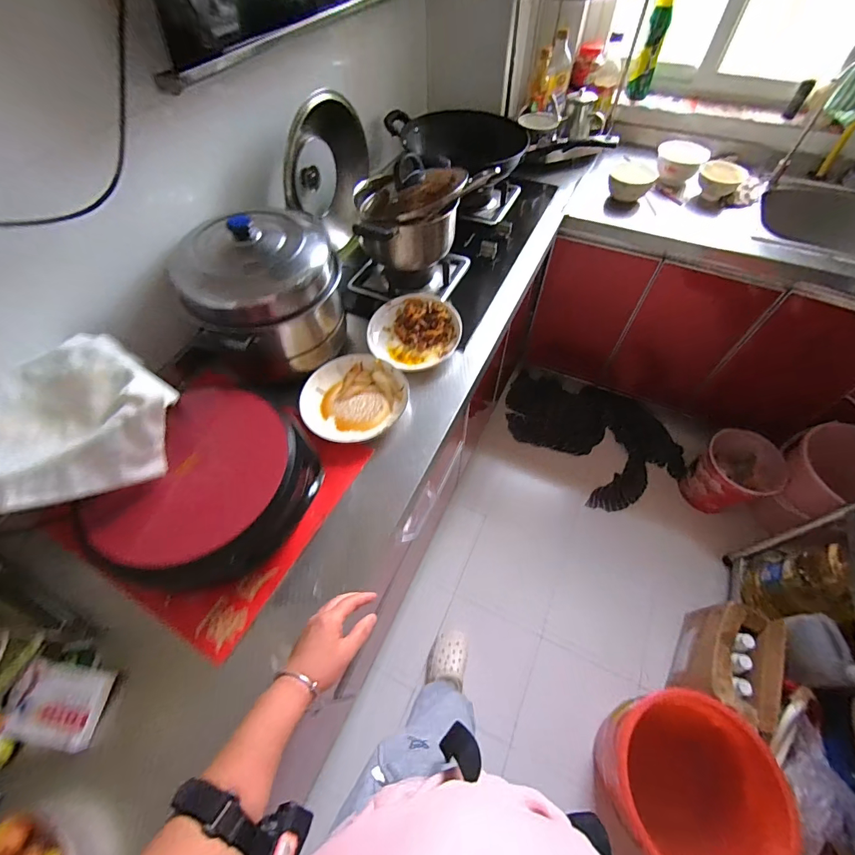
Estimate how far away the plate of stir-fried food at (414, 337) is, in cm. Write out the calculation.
Edge pixels: (366, 332), (462, 332)
Actual size ~ 20.8 cm
Size in pixels = 462 - 366 = 96 px
Focal length ~ 390 px
Depth = focal length * actual size / size in pixels = 390 * 20.8 / 96 = 84.5 cm
